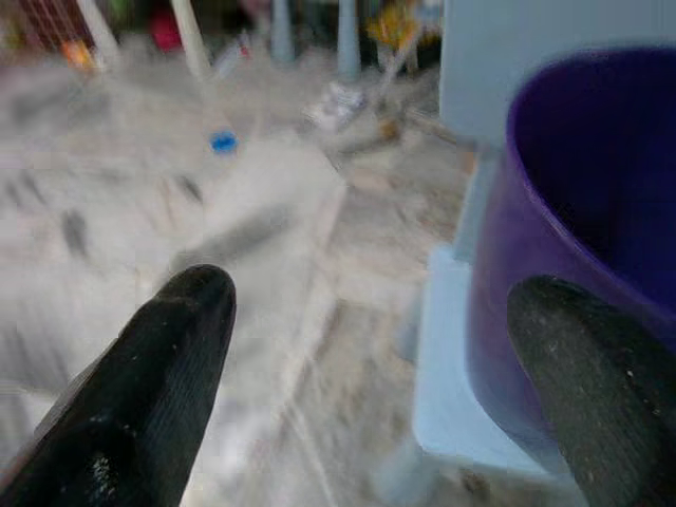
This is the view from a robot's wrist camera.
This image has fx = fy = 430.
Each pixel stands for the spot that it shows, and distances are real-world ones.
need distance point (352, 474) to point (412, 37)
Answer in a sentence.
Point (352, 474) and point (412, 37) sit about 0.956 m from each other.
Identify the one closer to the camera: point (132, 262) or point (352, 474). Answer in a sentence.
Of point (132, 262) and point (352, 474), nearest the camera position is point (352, 474).
In terms of depth, which comes first from the camera: point (35, 336) or point (471, 398)? Answer in a sentence.
Weighing point (35, 336) against point (471, 398) for camera distance, the nearer is point (471, 398).
Check: point (254, 343) nearer than 0.5 m to camera? Reply YES or NO.
NO
How do point (182, 365) and point (412, 37) compare, which is closer to the camera? Answer in a sentence.
Between point (182, 365) and point (412, 37), the one more in the foreground is point (182, 365).
